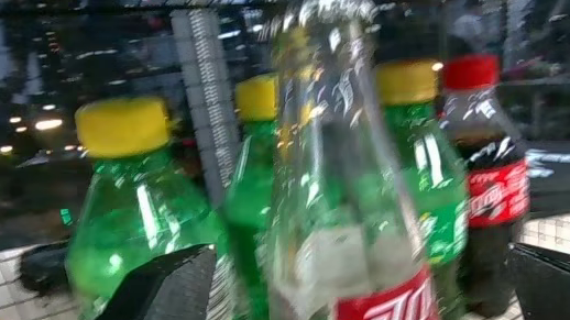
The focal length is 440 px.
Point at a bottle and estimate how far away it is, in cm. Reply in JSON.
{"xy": [485, 138], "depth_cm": 25.6}
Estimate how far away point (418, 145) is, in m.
0.219
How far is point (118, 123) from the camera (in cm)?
15.4
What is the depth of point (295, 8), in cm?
11.8
